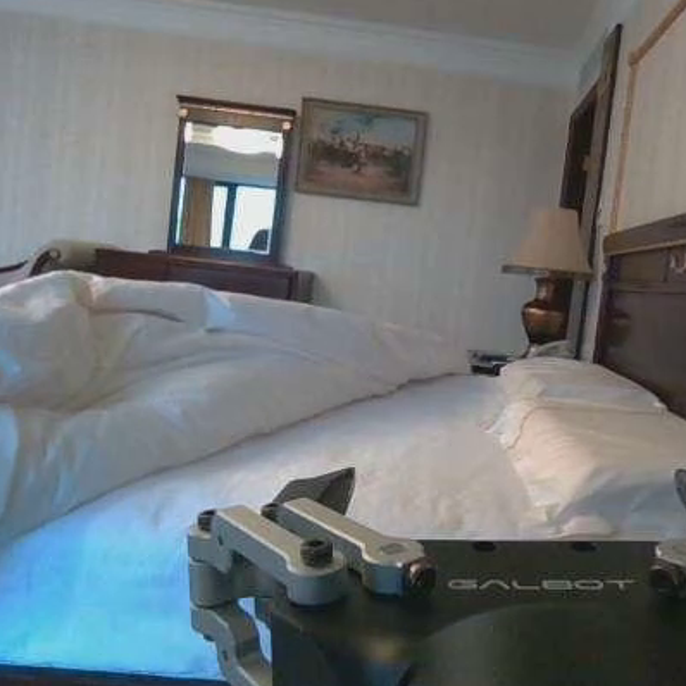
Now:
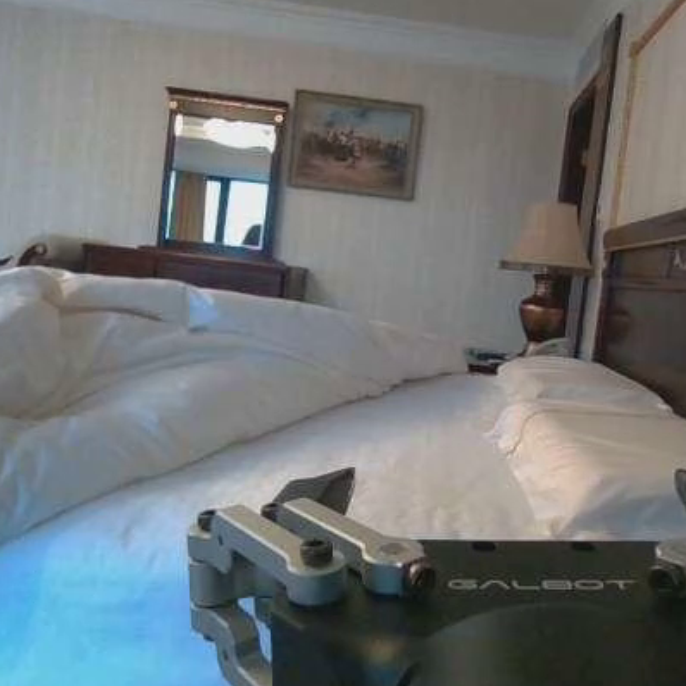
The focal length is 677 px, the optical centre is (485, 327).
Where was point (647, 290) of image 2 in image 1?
[644, 293]
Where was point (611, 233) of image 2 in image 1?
[610, 238]
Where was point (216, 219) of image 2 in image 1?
[223, 224]
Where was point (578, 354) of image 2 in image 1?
[578, 355]
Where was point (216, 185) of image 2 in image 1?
[223, 190]
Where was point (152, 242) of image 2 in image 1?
[162, 246]
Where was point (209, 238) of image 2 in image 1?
[216, 243]
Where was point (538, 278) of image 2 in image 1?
[540, 282]
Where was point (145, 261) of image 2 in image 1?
[157, 265]
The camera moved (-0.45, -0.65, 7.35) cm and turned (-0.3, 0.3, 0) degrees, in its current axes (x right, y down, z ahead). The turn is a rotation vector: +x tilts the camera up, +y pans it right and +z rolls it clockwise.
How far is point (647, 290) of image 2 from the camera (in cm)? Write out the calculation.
Same point in image 1: (644, 293)
Lens distortion: small
Corrected for the turn = (644, 293) rotated by (0.3, -0.3, 0) degrees = (640, 289)
Disparity in x = 640 - 647 = -7 px, too small to triangulate
Depth: about 214.4 cm
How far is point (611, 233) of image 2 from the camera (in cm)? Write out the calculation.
Same point in image 1: (610, 238)
Lens distortion: small
Corrected for the turn = (610, 238) rotated by (0.3, -0.3, 0) degrees = (606, 234)
Disparity in x = 606 - 611 = -5 px, too small to triangulate
Depth: about 261.7 cm
